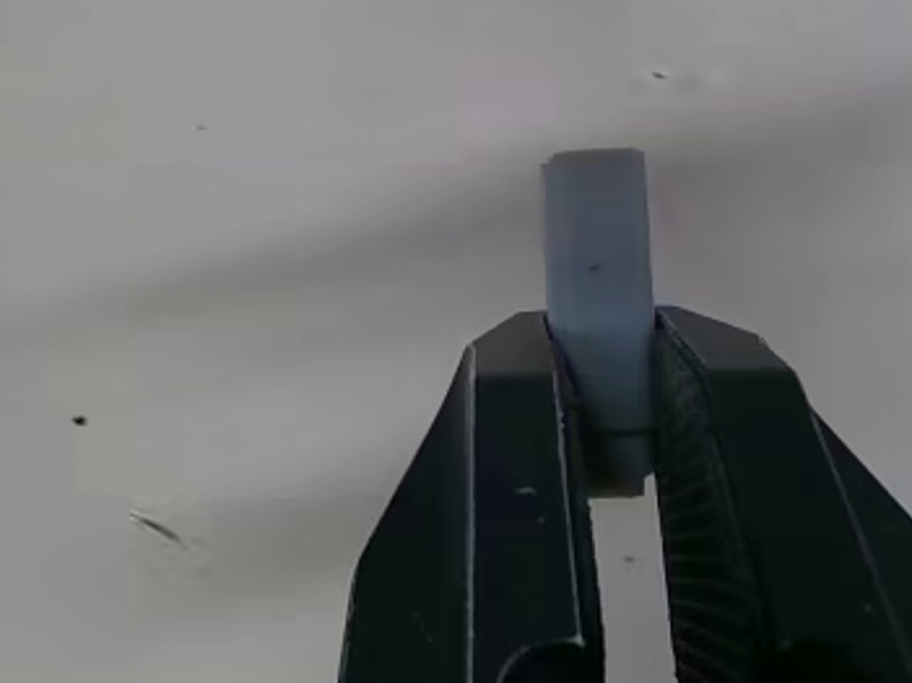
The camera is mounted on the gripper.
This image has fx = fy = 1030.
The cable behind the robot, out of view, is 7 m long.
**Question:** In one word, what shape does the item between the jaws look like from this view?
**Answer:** Rectangular

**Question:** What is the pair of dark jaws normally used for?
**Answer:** It is used for gripping and holding objects.

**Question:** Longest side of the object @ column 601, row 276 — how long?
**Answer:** Approximately 3.2 cm.

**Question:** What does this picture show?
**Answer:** A dark two-fingered gripper is holding a pale blue-grey block over a light surface with a few dark specks and marks.

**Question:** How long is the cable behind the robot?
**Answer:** 7 m long

